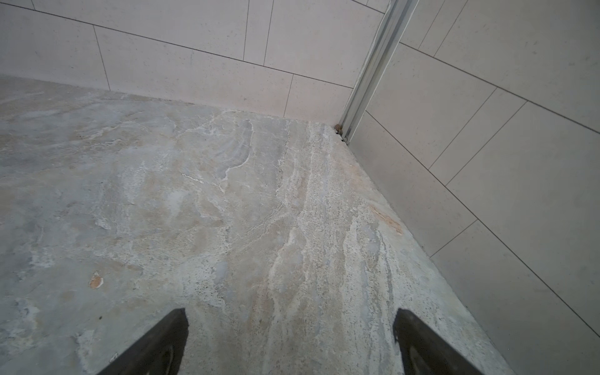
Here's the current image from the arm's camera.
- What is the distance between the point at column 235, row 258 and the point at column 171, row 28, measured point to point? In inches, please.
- Straight line: 13.9 inches.
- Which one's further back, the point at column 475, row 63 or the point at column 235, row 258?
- The point at column 475, row 63 is further.
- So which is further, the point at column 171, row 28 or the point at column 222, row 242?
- My answer is the point at column 171, row 28.
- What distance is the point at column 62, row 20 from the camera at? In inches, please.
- Depth: 11.6 inches.
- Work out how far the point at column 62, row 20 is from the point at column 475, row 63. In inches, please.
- It's about 21.9 inches.
